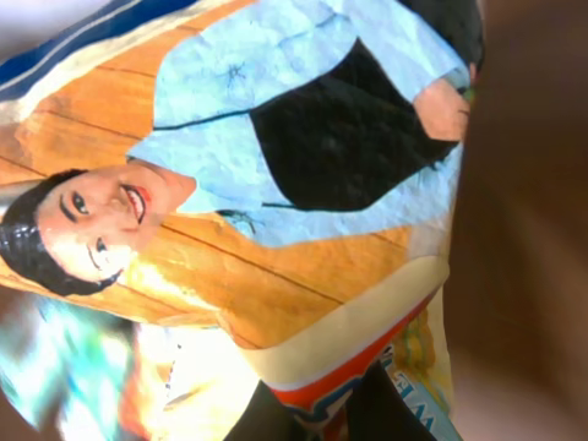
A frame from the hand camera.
So how far away from us is the point at column 18, row 330 in this picture?
A: 30.1 centimeters
B: 14.7 centimeters
A: 30.1 centimeters
Not the pixel distance, the real one: how far is the point at column 114, row 348 from the point at column 462, row 343?
A: 21.5 centimeters
B: 11.8 centimeters
A: 21.5 centimeters
How far does the camera sit from the point at column 114, row 348?
A: 43.4 centimeters
B: 9.9 centimeters
C: 16.2 centimeters
D: 26.5 centimeters
D: 26.5 centimeters
Estimate the distance from the camera to the point at column 564, row 120.
A: 39.3 centimeters
B: 19.1 centimeters
B: 19.1 centimeters
